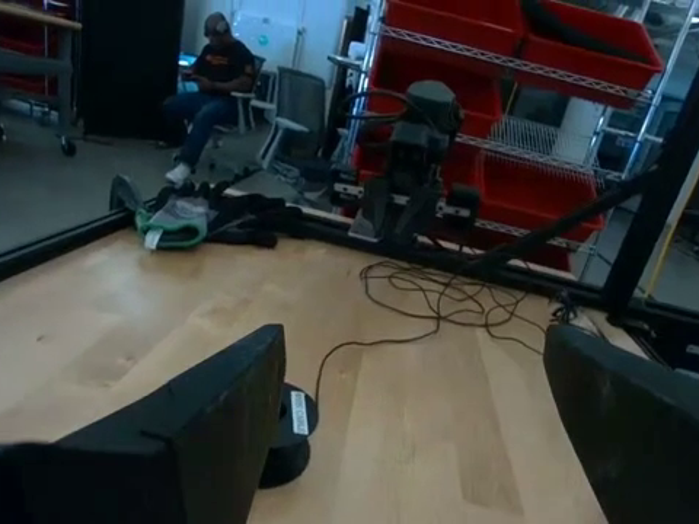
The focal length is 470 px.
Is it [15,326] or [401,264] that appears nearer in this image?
[15,326]

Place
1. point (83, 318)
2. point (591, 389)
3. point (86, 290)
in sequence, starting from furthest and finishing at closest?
point (86, 290) → point (83, 318) → point (591, 389)

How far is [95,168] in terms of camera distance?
144.00 inches

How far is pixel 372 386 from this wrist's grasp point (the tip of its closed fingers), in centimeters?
31.9

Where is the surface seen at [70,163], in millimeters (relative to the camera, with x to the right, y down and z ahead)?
(-2071, -731, 3616)

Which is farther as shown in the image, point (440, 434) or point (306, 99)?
point (306, 99)

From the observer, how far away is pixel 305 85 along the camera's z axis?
11.345ft

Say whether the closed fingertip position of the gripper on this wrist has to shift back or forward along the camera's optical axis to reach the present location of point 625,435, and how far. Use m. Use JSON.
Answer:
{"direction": "back", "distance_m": 0.033}

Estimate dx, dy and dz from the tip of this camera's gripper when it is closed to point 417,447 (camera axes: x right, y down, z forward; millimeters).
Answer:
(35, 121, 244)

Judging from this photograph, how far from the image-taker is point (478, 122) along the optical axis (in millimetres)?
1737

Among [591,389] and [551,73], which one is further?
[551,73]

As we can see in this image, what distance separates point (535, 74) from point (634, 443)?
1.918m

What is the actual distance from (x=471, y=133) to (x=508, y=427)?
5.013ft

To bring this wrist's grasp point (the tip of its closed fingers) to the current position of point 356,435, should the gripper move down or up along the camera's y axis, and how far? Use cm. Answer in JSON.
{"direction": "down", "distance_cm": 11.1}

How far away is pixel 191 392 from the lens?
0.073m

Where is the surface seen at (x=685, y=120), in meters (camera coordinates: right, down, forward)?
(0.472, -0.200, 0.632)

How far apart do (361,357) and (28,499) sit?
42.5cm

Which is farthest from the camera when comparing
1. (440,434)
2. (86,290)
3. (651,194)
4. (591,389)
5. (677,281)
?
(677,281)

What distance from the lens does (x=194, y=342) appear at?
0.425 metres

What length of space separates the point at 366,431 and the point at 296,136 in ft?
10.707

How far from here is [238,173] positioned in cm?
368.2

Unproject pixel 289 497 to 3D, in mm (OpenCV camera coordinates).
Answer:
(-37, 144, 290)

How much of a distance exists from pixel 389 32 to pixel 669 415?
6.299 ft

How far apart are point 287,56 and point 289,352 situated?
443.6 cm

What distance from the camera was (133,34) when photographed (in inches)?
144.29

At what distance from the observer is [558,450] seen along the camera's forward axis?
379 millimetres

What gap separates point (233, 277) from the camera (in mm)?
569
